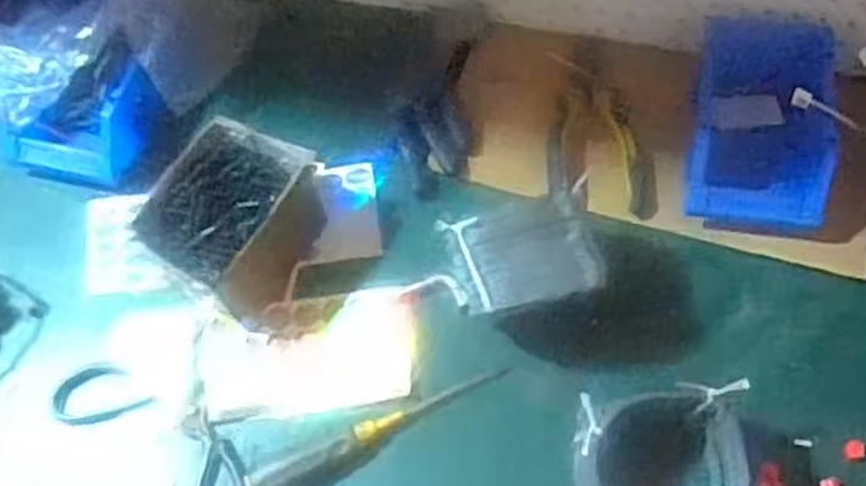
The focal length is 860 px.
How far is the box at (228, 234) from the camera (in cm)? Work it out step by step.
Opposite edges: (299, 146), (193, 280)
Real size: about 14.9 cm
Size in pixels = sqrt((299 - 193)^2 + (280 - 146)^2) = 171 px
Depth = focal length * real size / size in pixels = 860 * 14.9 / 171 = 74.9 cm
